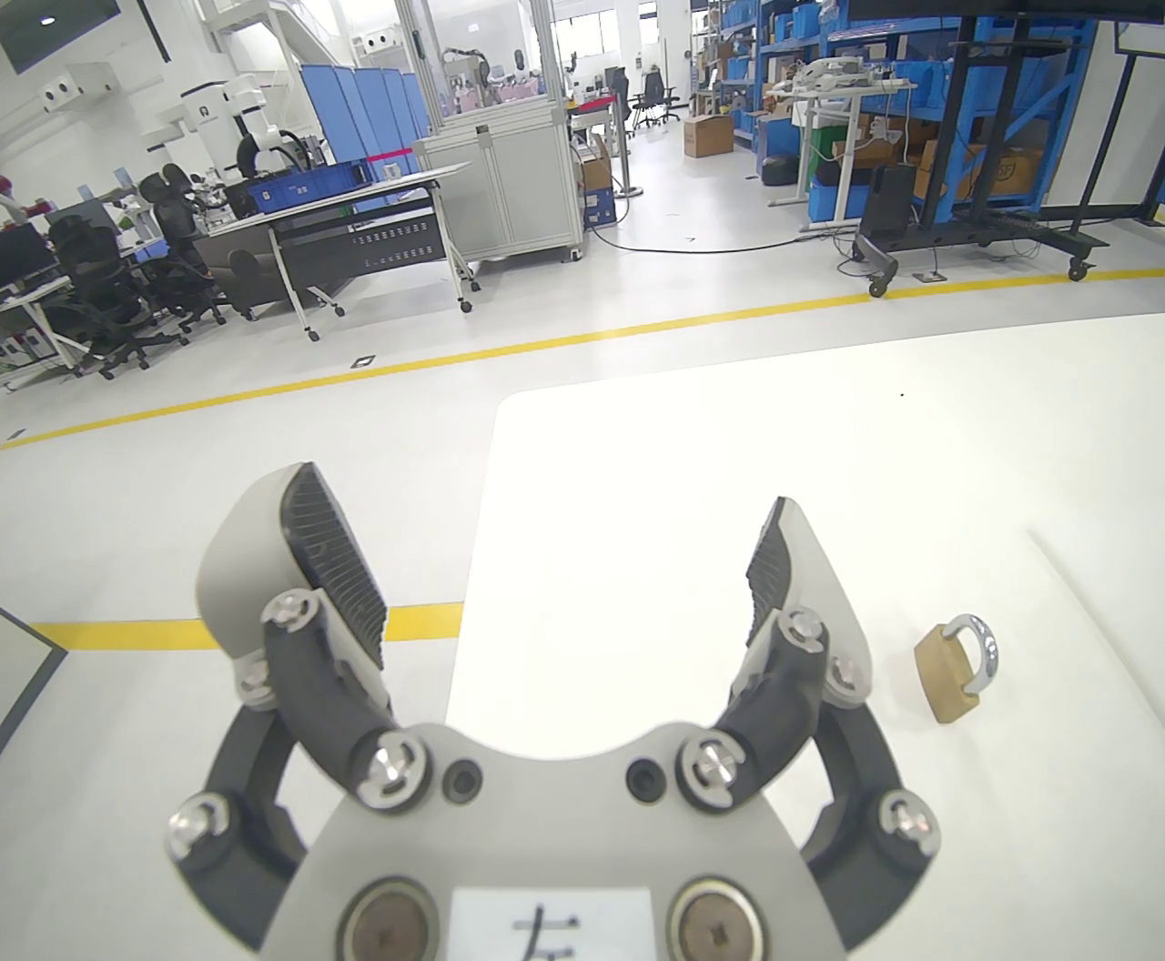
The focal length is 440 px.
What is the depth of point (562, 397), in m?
0.502
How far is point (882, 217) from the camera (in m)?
1.943
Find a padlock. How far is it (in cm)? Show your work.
Pixel: (946, 680)
Edge pixels: (942, 624), (976, 705)
Size in the image = sqrt((976 - 942)**2 + (705 - 624)**2) = 88 px
Real size ~ 4.2 cm
Distance = focal length * real size / size in the image = 440 * 4.2 / 88 = 21.0 cm
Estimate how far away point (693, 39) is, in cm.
541.9
